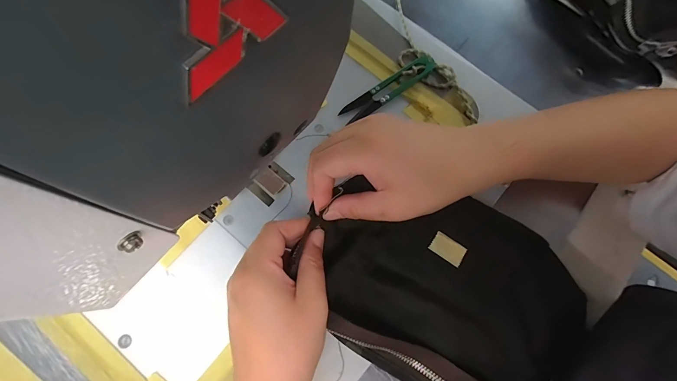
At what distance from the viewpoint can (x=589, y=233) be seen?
0.315 m

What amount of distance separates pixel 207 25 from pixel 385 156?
0.461 feet

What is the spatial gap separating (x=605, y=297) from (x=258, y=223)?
314 millimetres

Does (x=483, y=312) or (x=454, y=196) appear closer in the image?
(x=454, y=196)

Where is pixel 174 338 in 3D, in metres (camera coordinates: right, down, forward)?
(-0.128, 0.116, 0.253)

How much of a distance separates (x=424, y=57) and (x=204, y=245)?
0.267m

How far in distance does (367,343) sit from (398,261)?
7.0 cm

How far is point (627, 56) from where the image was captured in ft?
1.145

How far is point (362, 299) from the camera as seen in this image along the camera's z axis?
0.256m

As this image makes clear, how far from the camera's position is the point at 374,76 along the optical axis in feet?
1.063

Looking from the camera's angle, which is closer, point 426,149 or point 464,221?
point 426,149

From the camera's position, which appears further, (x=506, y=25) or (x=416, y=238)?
(x=506, y=25)

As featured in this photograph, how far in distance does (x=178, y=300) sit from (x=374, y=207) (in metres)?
0.176

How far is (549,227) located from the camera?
1.223 feet

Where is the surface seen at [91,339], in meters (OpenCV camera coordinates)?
(-0.187, 0.112, 0.245)

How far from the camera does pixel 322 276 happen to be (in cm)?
22.6

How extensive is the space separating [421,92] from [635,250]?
0.245 m

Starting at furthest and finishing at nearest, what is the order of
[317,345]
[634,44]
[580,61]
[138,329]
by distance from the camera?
[580,61], [634,44], [138,329], [317,345]

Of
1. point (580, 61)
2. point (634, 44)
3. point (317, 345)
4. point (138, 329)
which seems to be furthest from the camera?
point (580, 61)

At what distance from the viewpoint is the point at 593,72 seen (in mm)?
373

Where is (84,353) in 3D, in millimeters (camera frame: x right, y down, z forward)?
(-189, 122, 241)

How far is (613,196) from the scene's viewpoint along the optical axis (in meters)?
0.321

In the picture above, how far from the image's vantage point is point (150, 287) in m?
0.258
